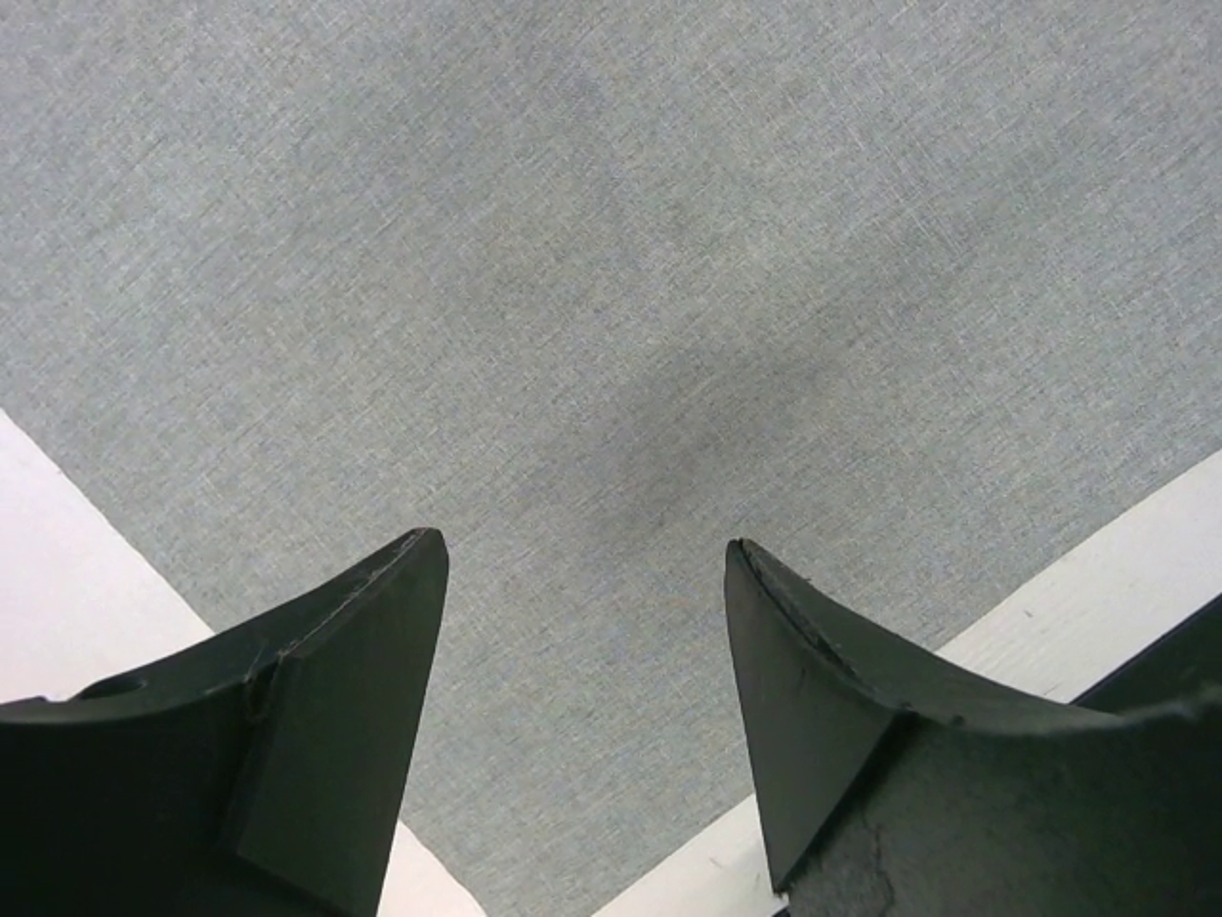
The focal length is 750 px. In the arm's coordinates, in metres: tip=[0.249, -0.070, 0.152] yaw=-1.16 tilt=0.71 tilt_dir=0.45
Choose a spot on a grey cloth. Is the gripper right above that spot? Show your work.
Grey cloth: pixel (600, 291)
Spot straight below the gripper: (611, 450)
Offset right in the image ≈ -0.004 m
Offset up in the image ≈ 0.058 m
Image right, in the arm's axes = (cos(yaw), sin(yaw)) = (cos(-1.16), sin(-1.16)) = (0.399, -0.917)
Image up, in the arm's axes = (-sin(yaw), cos(yaw)) = (0.917, 0.399)
Move = offset right × image right + offset up × image up = -0.004 × (0.399, -0.917) + 0.058 × (0.917, 0.399) = (0.052, 0.027) m
New position = tip + move = (0.249, -0.070) + (0.052, 0.027) = (0.301, -0.043) m
Distance to move = √(0.052² + 0.027²) = 0.059 m
Lined up (within 0.02 m)? 0.059 ≥ 0.02, so no
